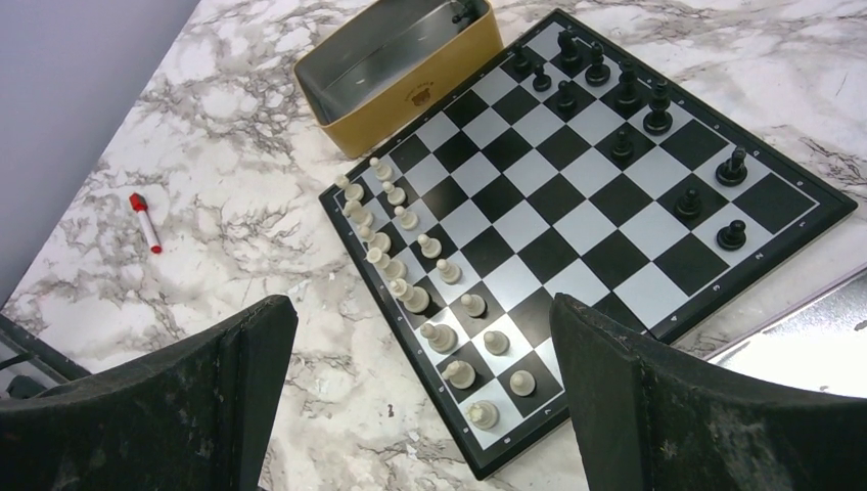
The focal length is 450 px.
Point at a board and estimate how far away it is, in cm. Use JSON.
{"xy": [587, 230], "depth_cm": 31.3}
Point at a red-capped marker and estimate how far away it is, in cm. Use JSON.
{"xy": [145, 219], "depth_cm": 52.6}
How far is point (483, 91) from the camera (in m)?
0.397
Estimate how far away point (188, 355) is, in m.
0.091
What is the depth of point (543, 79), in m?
0.369
